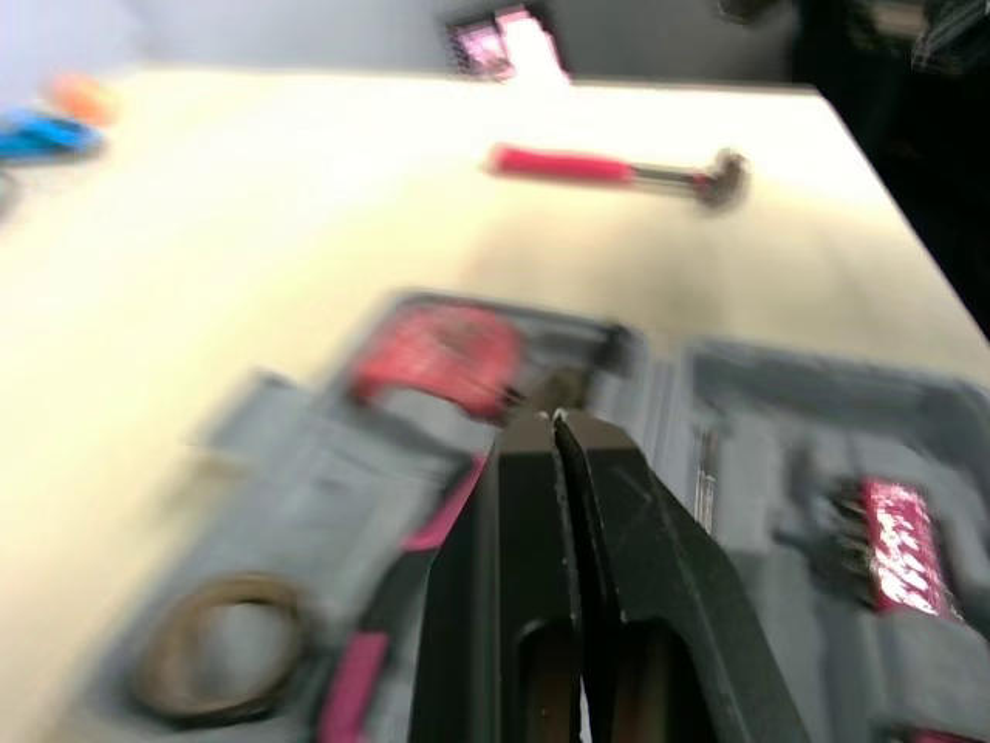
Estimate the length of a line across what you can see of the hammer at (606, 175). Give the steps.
Real size ≈ 17.1 cm
Edges: (496, 173), (742, 178)
Size in the image = √((742 - 496)² + (178 - 173)²) = 246 px
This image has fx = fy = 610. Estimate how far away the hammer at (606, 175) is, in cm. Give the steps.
Distance from the camera = focal length · real size / size in the image = 610 · 17.1 / 246 = 42.4 cm
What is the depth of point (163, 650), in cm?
16.1
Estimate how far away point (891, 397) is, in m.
0.232
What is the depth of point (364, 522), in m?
0.195
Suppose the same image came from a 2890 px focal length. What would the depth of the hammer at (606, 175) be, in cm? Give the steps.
Distance from the camera = focal length · real size / size in the image = 2890 · 17.1 / 246 = 200.9 cm
